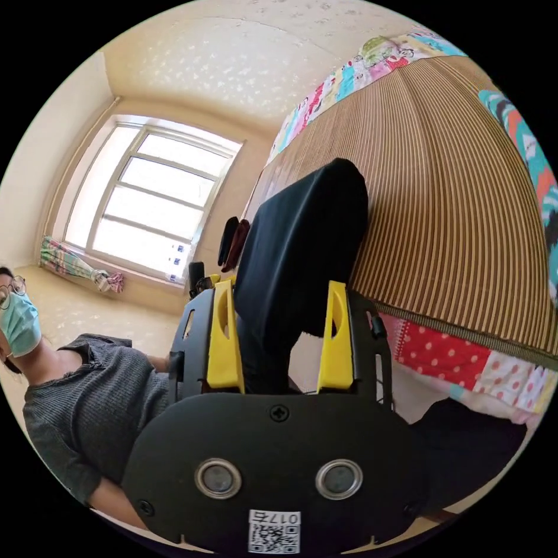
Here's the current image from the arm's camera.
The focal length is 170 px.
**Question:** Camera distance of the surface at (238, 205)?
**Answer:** 147.4 centimetres.

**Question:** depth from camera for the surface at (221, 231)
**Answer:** It's roughly 146.5 centimetres from the lens.

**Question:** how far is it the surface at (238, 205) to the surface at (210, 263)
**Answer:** roughly 60.8 centimetres

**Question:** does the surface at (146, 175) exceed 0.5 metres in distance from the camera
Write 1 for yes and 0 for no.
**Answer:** 1

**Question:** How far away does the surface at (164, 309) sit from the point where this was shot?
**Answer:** The surface at (164, 309) sits about 139.8 centimetres away.

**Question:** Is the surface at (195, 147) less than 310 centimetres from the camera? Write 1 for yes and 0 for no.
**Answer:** 1

